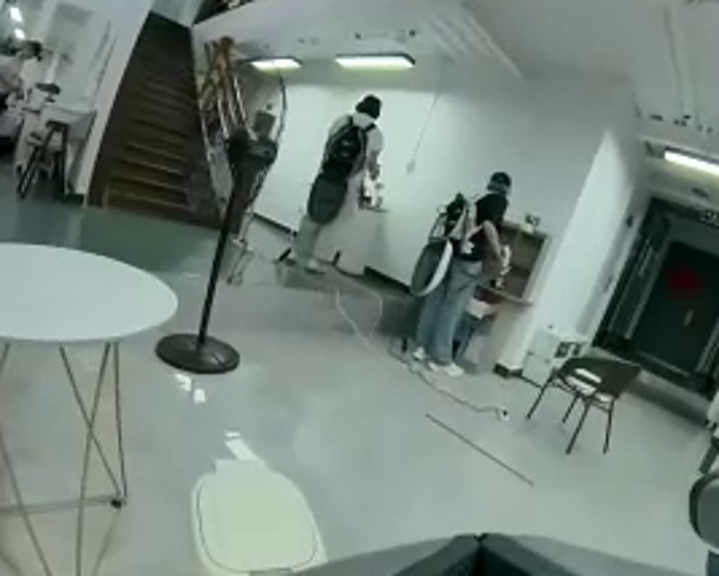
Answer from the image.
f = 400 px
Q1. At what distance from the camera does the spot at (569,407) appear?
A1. 268.3 cm

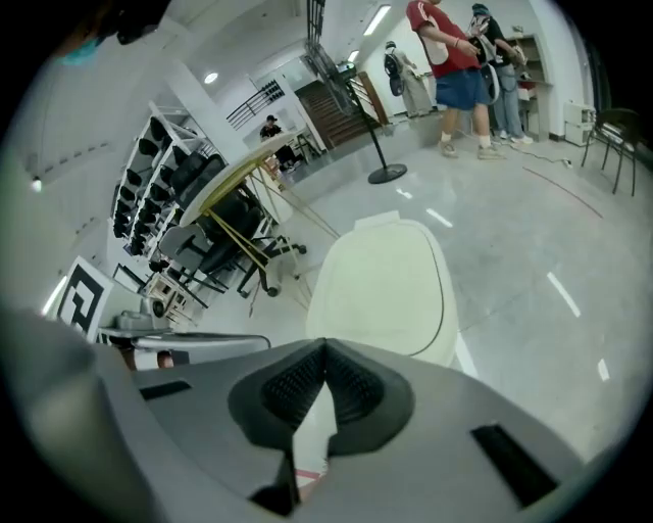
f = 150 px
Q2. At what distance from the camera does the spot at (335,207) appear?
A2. 141.7 cm

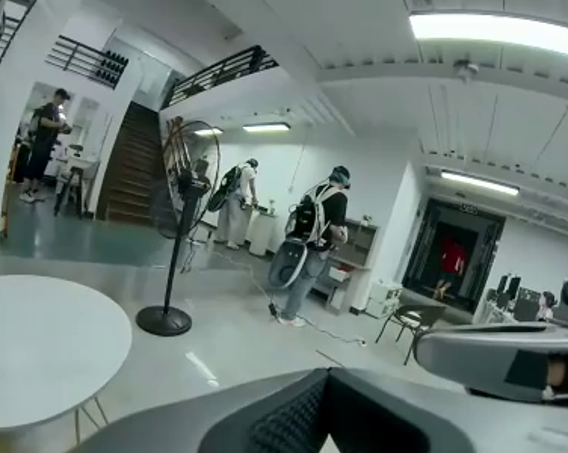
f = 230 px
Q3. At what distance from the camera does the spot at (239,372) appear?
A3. 126.0 cm

